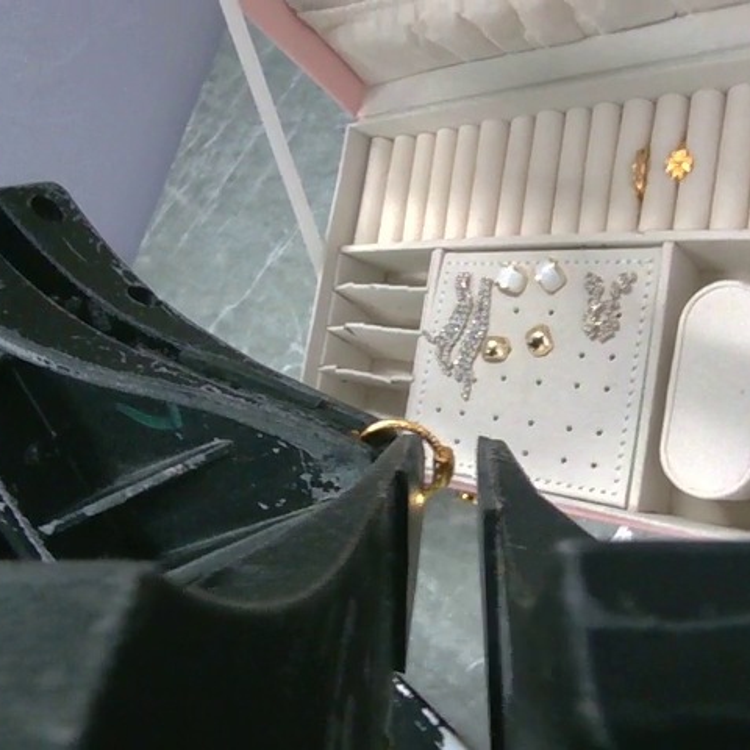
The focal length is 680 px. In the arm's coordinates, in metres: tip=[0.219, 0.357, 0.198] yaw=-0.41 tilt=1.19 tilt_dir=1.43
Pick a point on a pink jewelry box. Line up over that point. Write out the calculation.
Pink jewelry box: at (466, 74)
Going straight down, the gripper lands at: (637, 484)
Error right in the image ≈ -0.062 m
Error up in the image ≈ 0.182 m
Image right, in the arm's axes = (cos(yaw), sin(yaw)) = (cos(-0.41), sin(-0.41)) = (0.917, -0.399)
Image up, in the arm's axes = (-sin(yaw), cos(yaw)) = (0.399, 0.917)
Move = error right × image right + error up × image up = -0.062 × (0.917, -0.399) + 0.182 × (0.399, 0.917) = (0.016, 0.192) m
New position = tip + move = (0.219, 0.357) + (0.016, 0.192) = (0.235, 0.549) m
Distance to move = √(0.016² + 0.192²) = 0.193 m
Lined up already (within 0.02 m)? 0.193 ≥ 0.02, so no
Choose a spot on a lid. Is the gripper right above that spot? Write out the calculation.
Lid: at (525, 42)
Going straight down, the gripper lands at: (637, 484)
Error right in the image ≈ -0.026 m
Error up in the image ≈ 0.175 m
Image right, in the arm's axes = (cos(yaw), sin(yaw)) = (cos(-0.41), sin(-0.41)) = (0.917, -0.399)
Image up, in the arm's axes = (-sin(yaw), cos(yaw)) = (0.399, 0.917)
Move = error right × image right + error up × image up = -0.026 × (0.917, -0.399) + 0.175 × (0.399, 0.917) = (0.046, 0.171) m
New position = tip + move = (0.219, 0.357) + (0.046, 0.171) = (0.265, 0.528) m
Distance to move = √(0.046² + 0.171²) = 0.177 m
Lined up (within 0.02 m)? 0.177 ≥ 0.02, so no
